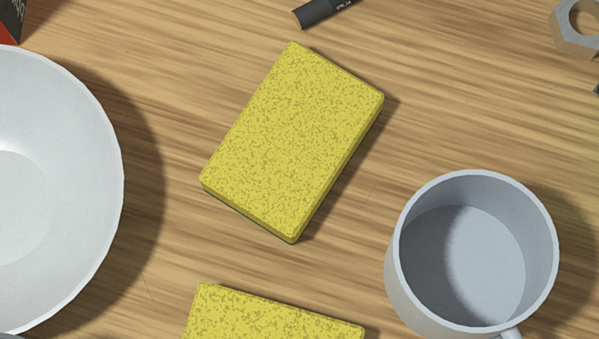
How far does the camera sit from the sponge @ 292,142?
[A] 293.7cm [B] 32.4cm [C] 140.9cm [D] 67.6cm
[D]
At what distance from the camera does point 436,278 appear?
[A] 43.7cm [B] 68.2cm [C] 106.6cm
[B]
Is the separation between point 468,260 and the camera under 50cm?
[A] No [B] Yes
[A]
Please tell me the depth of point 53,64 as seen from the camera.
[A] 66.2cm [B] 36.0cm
[A]
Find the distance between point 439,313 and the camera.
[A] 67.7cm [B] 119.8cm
[A]
